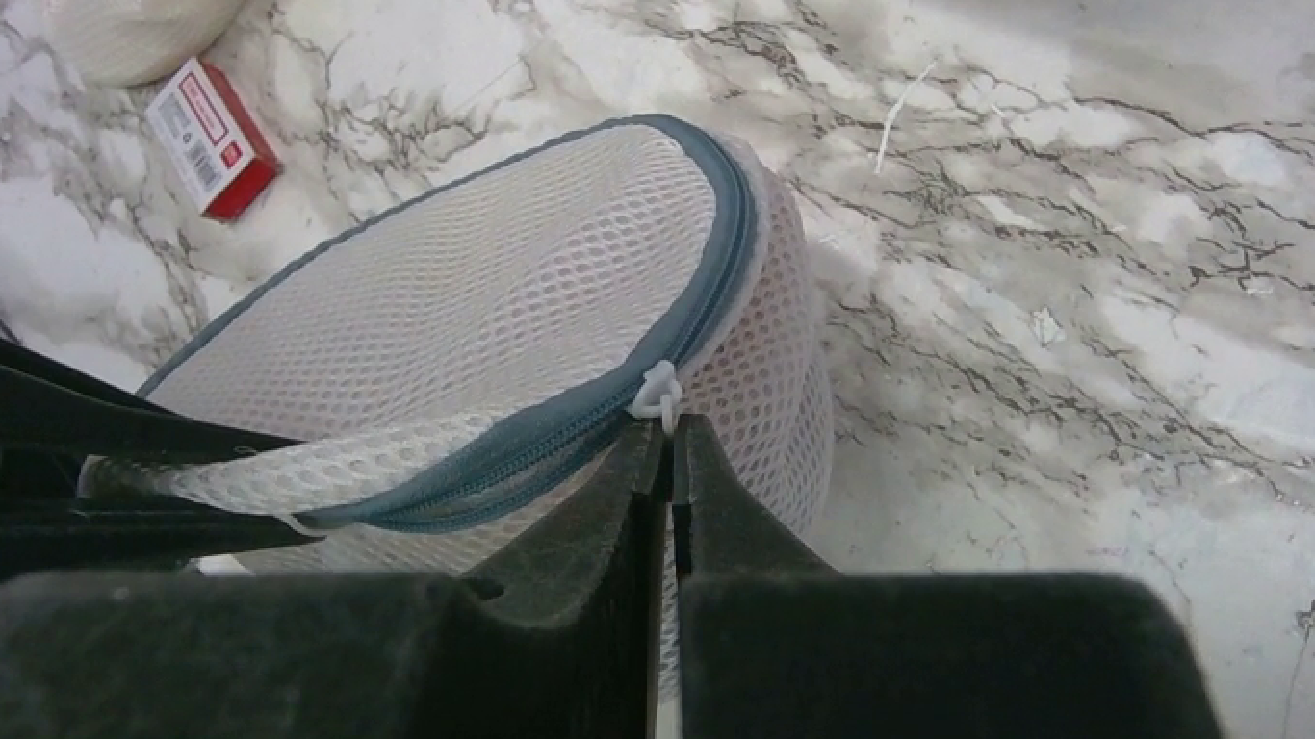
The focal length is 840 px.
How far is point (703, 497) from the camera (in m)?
0.101
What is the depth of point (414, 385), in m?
0.172
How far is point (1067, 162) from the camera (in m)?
0.250
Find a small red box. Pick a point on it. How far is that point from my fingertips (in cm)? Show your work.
Where the fingertips would meet: at (670, 428), depth ≈ 14.9 cm
Small red box: at (210, 141), depth ≈ 36.3 cm
Ahead = object depth − fingertip depth = 36.3 − 14.9 = 21.4 cm
Right of the fingertips ≈ -21.2 cm
Down from the fingertips ≈ -9.9 cm
Straight-line distance = √(ahead² + right² + down²) = √(21.4² + (-21.2)² + (-9.9)²) = 31.7 cm
